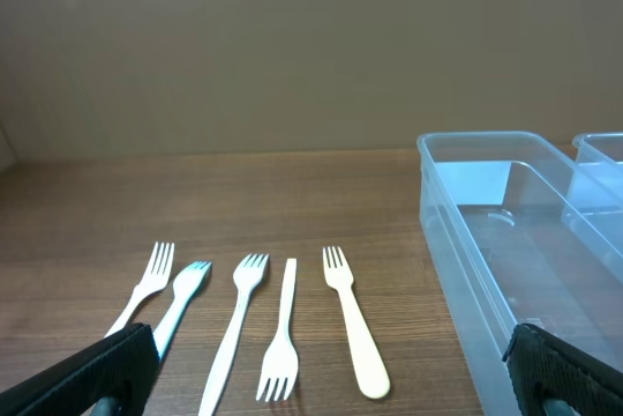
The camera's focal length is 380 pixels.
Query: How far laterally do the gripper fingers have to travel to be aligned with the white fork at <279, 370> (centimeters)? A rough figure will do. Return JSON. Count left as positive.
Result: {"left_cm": 4}
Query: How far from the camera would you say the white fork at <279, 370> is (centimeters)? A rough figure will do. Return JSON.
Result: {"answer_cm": 28}
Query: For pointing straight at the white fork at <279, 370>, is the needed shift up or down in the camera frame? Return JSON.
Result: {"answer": "down"}
